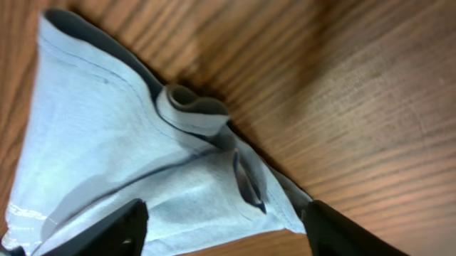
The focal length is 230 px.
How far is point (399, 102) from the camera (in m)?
0.09
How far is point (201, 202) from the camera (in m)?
0.13
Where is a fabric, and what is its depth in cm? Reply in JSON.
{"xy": [130, 139], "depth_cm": 12.8}
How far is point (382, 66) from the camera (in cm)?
8.7
